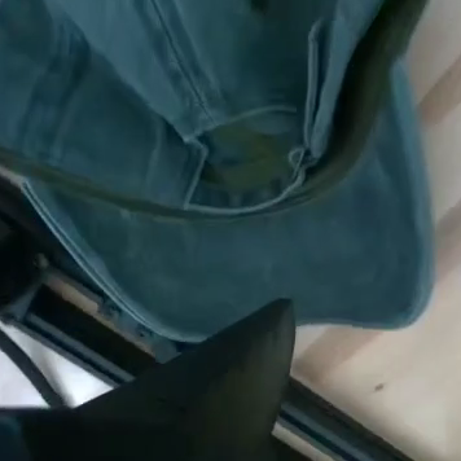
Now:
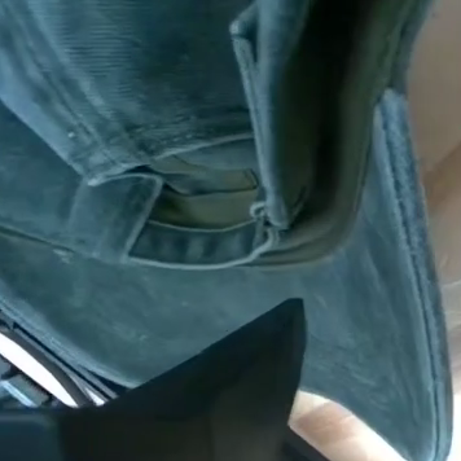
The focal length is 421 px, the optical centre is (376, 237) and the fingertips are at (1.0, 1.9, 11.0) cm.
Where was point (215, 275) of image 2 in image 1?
[243, 223]
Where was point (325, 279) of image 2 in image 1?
[341, 198]
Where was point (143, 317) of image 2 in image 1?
[180, 269]
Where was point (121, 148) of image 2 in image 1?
[219, 109]
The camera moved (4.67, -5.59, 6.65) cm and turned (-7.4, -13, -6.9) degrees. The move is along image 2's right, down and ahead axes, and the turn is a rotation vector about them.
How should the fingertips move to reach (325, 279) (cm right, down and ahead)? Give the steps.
Same point in image 1: (341, 198)
Lens distortion: small
Corrected for the turn = (341, 198) rotated by (7.4, 13, 6.9) degrees = (446, 143)
Parallax in y = 143 - 279 = -136 px
Pixels from centre = 143 - 237 = -94 px
Depth = (focal length * move down - pixels from centre * move ahead) / parallax = (421 * (-5.59) - (-94) * 6.65) / (-136) = (-2353.39 - (-625.1)) / (-136) = -1728.29 / (-136) = 12.7 cm
Right of the camera = (x - centre x) * depth / focal length = (325 - 376) * 12.7 / 421 = -1.5 cm
Down from the camera = (y - centre y) * depth / focal length = (279 - 237) * 12.7 / 421 = 1.3 cm
From the fingertips = (right, down, depth) - fingertips = (-1.5, 1.3, 12.7) - (1.0, 1.9, 11.0) = (-2.5, -0.6, 1.7) cm
Between the fingers? no
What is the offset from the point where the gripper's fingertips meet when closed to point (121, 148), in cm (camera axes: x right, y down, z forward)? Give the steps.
Same point in image 1: (219, 109)
Lens distortion: small
Corrected for the turn = (219, 109) rotated by (7.4, 13, 6.9) degrees = (335, 43)
Parallax in x = 335 - 121 = 214 px
Pixels from centre = 335 - 376 = -41 px
Depth = (focal length * move right - pixels from centre * move ahead) / parallax = (421 * 4.67 - (-41) * 6.65) / 214 = (1966.07 - (-272.65)) / 214 = 2238.72 / 214 = 10.5 cm
Right of the camera = (x - centre x) * depth / focal length = (121 - 376) * 10.5 / 421 = -6.4 cm
Down from the camera = (y - centre y) * depth / focal length = (148 - 237) * 10.5 / 421 = -2.2 cm
From the fingertips = (right, down, depth) - fingertips = (-6.4, -2.2, 10.5) - (1.0, 1.9, 11.0) = (-7.4, -4.1, -0.5) cm
Between the fingers? no
